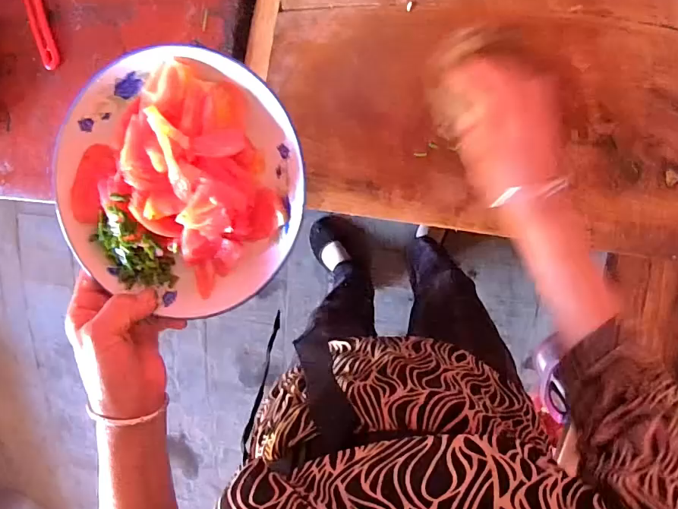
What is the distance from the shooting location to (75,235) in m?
0.307

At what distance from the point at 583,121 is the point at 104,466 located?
50.7cm

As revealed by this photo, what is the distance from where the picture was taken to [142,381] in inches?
11.67

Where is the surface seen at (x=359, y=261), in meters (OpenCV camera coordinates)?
(0.050, 0.017, 1.128)

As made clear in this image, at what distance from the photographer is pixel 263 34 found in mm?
391

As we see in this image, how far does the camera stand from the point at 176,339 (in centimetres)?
139.2

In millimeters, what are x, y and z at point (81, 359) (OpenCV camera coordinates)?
(-180, 71, 285)

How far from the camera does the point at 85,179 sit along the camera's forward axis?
1.004ft

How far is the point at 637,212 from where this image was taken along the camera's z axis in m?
0.409

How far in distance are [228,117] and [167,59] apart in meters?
0.059

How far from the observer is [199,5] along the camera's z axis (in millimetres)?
378

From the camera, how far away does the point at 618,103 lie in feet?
1.256

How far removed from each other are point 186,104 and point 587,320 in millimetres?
341

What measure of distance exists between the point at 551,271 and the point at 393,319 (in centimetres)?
89.7

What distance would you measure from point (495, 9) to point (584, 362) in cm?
31.7

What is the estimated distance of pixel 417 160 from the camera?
0.413 meters

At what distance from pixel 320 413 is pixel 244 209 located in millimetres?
166

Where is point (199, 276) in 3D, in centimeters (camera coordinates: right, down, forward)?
(-10.0, 1.6, 32.7)
